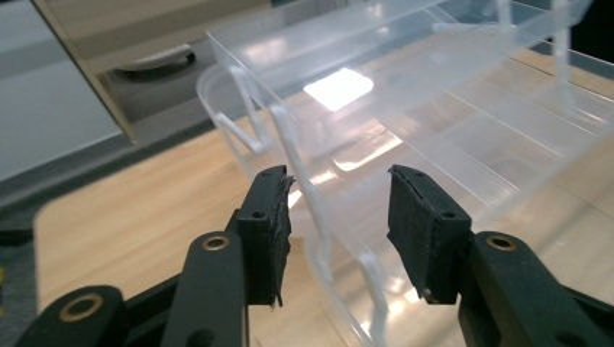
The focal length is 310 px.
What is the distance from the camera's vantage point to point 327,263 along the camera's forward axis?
310 mm

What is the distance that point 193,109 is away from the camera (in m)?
1.501

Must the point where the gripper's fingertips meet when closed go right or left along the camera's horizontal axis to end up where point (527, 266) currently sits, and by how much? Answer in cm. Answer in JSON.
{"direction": "right", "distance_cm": 3.2}

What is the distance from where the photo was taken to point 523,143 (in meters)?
0.397

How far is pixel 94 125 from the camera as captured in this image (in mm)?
1248

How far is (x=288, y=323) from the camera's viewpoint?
0.284m

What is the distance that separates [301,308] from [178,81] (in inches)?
64.59

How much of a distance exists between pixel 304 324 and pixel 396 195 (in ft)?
0.748

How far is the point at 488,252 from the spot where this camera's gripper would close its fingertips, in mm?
56

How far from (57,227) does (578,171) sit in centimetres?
62.7

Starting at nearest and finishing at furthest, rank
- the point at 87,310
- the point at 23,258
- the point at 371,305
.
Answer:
1. the point at 87,310
2. the point at 371,305
3. the point at 23,258

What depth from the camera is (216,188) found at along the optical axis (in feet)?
1.301

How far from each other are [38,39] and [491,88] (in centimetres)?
129.0

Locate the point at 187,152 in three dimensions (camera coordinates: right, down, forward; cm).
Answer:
(-16.8, -2.8, 44.3)

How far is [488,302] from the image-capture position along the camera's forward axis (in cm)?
5.8

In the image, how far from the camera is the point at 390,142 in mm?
414

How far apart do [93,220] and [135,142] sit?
112.0cm

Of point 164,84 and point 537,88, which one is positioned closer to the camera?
point 537,88

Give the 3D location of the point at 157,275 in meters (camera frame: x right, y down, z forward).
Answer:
(-0.155, 0.107, 0.324)

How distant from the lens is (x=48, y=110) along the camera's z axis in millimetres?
1128

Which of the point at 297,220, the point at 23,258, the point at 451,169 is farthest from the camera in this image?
the point at 23,258

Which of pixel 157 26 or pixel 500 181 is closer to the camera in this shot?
pixel 500 181

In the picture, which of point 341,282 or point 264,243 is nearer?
point 264,243

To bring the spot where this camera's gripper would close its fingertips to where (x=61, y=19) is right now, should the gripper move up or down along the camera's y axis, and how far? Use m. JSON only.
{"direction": "up", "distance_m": 0.508}

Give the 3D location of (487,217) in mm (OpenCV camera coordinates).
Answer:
(193, 49, 332)

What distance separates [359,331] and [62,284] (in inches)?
12.06

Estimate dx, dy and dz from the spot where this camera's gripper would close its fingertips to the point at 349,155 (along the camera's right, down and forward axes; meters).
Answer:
(0.045, -0.028, 0.292)
